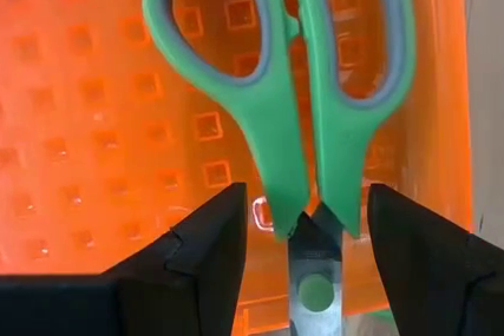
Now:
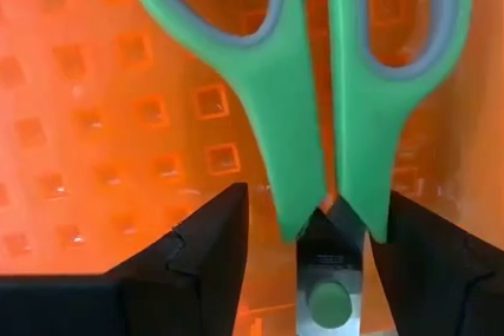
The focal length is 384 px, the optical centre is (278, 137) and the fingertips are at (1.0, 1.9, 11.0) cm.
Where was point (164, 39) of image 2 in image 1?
[172, 76]
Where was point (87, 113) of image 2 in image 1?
[103, 136]
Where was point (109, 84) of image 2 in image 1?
[123, 112]
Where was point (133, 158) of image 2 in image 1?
[142, 173]
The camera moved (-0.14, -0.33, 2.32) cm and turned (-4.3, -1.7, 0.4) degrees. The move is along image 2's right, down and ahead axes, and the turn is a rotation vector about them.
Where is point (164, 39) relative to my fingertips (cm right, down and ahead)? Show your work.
Same point in image 1: (172, 76)
Lens distortion: small
With the camera's turn undone = (172, 76) rotated by (4.3, 1.7, -0.4) degrees = (182, 47)
Shift in x = 182 - 164 = 18 px
Pixels from centre = 182 - 278 = -96 px
Depth = (focal length · move right - pixels from centre · move ahead) / shift = (384 · (-0.14) - (-96) · 2.32) / 18 = (-53.76 - (-222.72)) / 18 = 168.96 / 18 = 9.4 cm
Right of the camera = (x - centre x) · depth / focal length = (164 - 278) · 9.4 / 384 = -2.8 cm
Down from the camera = (y - centre y) · depth / focal length = (39 - 137) · 9.4 / 384 = -2.4 cm
From the fingertips = (right, down, depth) - fingertips = (-2.8, -2.4, 9.4) - (1.0, 1.9, 11.0) = (-3.8, -4.3, -1.6) cm
Between the fingers? no
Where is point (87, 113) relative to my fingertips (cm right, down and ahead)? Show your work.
Same point in image 1: (103, 136)
Lens distortion: small
With the camera's turn undone = (103, 136) rotated by (4.3, 1.7, -0.4) degrees = (116, 108)
Shift in x = 116 - 87 = 29 px
Pixels from centre = 116 - 278 = -162 px
Depth = (focal length · move right - pixels from centre · move ahead) / shift = (384 · (-0.14) - (-162) · 2.32) / 29 = (-53.76 - (-375.84)) / 29 = 322.08 / 29 = 11.1 cm
Right of the camera = (x - centre x) · depth / focal length = (87 - 278) · 11.1 / 384 = -5.5 cm
Down from the camera = (y - centre y) · depth / focal length = (113 - 137) · 11.1 / 384 = -0.7 cm
From the fingertips = (right, down, depth) - fingertips = (-5.5, -0.7, 11.1) - (1.0, 1.9, 11.0) = (-6.5, -2.6, 0.1) cm
Between the fingers? no
